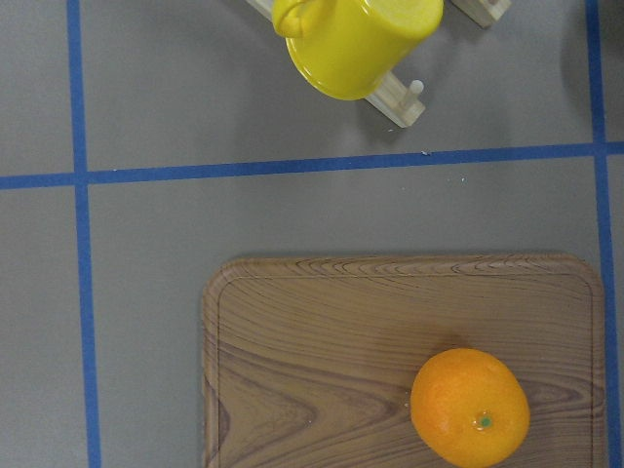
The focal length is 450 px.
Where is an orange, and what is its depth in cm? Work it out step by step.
Location: (469, 405)
Opposite edges: (430, 446), (508, 368)
Apparent size = √((508 − 430)² + (446 − 368)²) = 110 px
True size ≈ 7.1 cm
Depth = focal length × true size / apparent size = 450 × 7.1 / 110 = 29.0 cm
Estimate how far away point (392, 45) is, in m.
0.244
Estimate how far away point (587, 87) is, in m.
0.346
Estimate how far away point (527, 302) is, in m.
0.332
